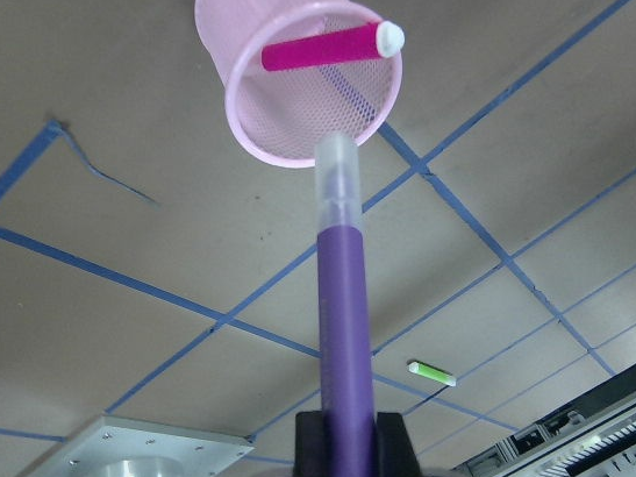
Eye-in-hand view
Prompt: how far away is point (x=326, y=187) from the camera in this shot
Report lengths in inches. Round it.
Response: Approx. 7 inches

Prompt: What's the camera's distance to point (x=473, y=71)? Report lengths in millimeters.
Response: Approx. 431 millimeters

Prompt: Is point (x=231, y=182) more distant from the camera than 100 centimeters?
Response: No

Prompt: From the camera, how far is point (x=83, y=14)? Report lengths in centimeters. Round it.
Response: Approx. 30 centimeters

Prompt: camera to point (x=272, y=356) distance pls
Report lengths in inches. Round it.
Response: Approx. 24 inches

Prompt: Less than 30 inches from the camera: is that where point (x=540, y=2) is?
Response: Yes

